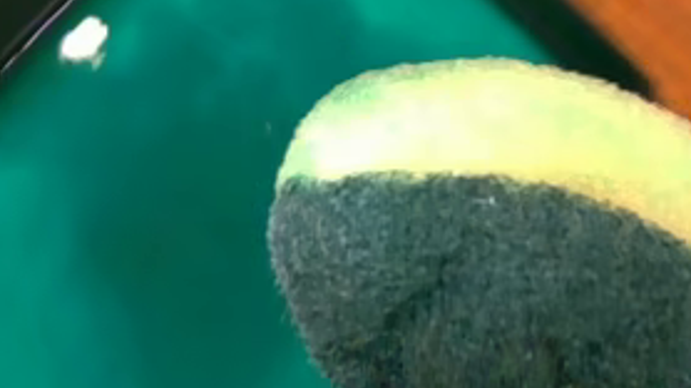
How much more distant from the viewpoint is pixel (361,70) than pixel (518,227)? 21.7 centimetres
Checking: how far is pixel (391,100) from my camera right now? 8.2 centimetres
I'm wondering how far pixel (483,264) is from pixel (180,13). 23.0 centimetres
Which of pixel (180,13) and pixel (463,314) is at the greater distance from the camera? Pixel (180,13)
